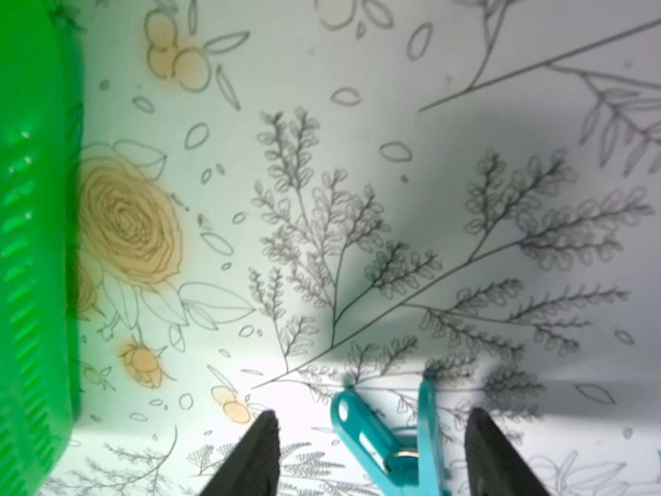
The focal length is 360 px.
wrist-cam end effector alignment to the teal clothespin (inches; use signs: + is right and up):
(0, -1)
